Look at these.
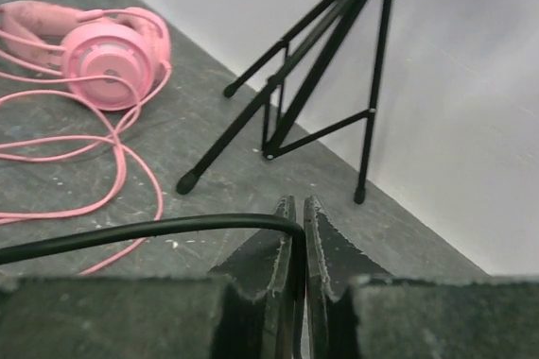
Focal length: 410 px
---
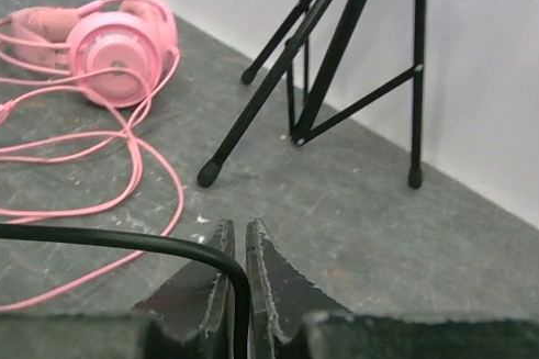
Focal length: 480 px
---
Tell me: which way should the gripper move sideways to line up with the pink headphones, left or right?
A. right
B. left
B

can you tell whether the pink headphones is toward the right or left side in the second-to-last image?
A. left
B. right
A

